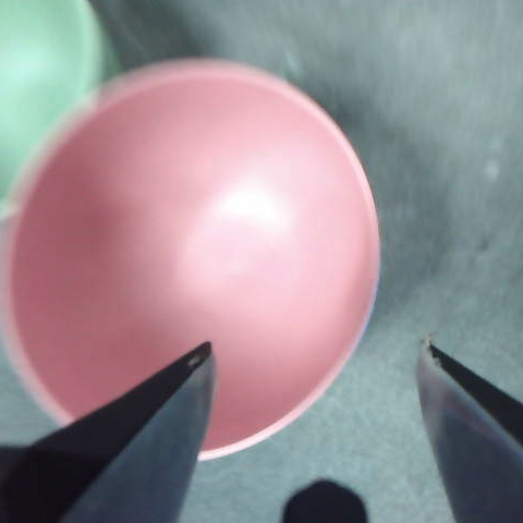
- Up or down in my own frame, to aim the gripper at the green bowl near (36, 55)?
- Up.
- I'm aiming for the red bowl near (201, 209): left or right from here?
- Left.
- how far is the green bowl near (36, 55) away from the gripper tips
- 27.1 centimetres.
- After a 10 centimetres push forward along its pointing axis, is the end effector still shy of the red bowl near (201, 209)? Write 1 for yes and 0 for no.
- 1
